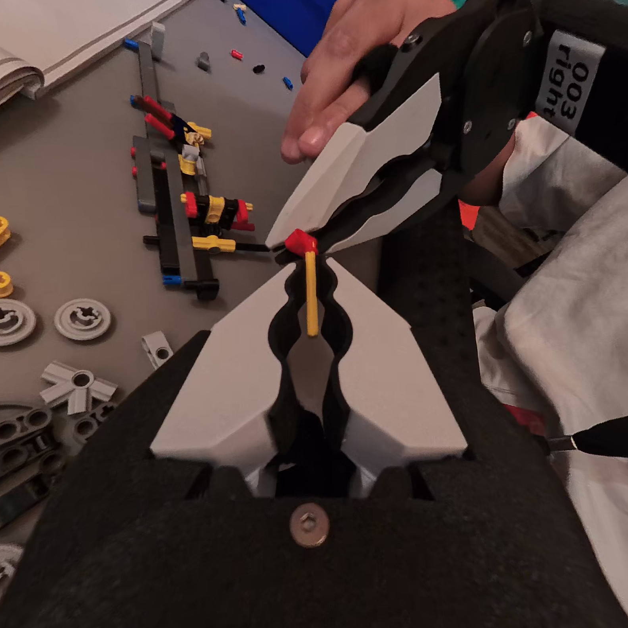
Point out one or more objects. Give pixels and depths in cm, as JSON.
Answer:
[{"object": "open white instruction booklet", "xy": [35, 24], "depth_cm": 18.5}, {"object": "thin yellow axle", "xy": [312, 300], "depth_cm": 12.9}, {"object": "matte grey tabletop", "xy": [77, 168], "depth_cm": 16.5}]

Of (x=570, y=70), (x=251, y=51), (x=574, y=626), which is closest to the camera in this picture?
(x=574, y=626)

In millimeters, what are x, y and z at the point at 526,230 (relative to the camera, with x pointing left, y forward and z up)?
(-1881, 2808, 751)

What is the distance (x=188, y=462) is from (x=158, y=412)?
15 millimetres

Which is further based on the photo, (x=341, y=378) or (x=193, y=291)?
(x=193, y=291)

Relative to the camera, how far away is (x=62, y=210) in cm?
15.1

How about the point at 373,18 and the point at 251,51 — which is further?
the point at 251,51

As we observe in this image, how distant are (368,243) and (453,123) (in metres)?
0.13

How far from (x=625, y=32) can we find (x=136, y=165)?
0.23 metres

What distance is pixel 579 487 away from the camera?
0.21 metres

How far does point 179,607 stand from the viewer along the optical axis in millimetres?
43

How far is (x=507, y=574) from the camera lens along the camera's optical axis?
46 millimetres

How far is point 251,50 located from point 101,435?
40.1 centimetres

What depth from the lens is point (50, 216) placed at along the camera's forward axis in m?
0.15

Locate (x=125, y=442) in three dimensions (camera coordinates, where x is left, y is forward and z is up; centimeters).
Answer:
(3.8, 6.7, -2.6)

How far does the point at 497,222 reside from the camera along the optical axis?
257.1 centimetres

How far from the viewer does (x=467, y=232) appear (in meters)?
1.86

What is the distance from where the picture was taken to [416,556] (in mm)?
48
